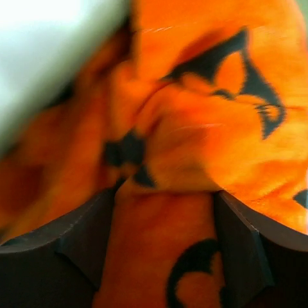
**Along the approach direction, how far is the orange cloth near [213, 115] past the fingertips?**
~0.5 inches

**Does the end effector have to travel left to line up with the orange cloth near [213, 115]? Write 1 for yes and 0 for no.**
0

